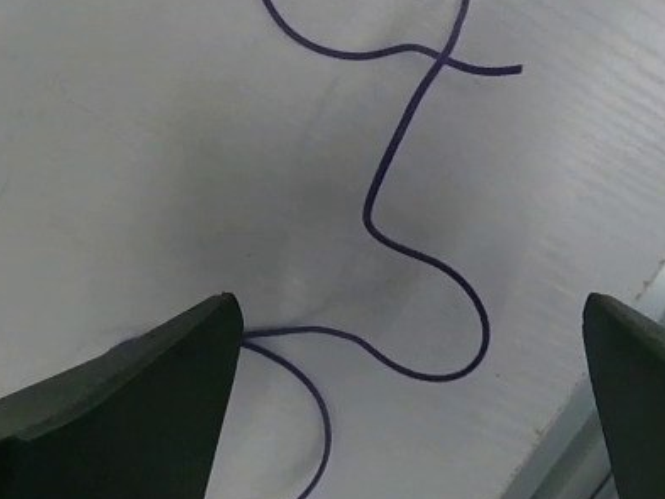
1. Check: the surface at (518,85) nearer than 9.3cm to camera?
No
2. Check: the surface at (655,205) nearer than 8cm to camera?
No
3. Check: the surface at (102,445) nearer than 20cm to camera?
Yes
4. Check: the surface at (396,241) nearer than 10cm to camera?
No
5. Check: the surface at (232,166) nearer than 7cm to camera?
No
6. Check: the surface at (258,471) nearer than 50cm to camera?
Yes
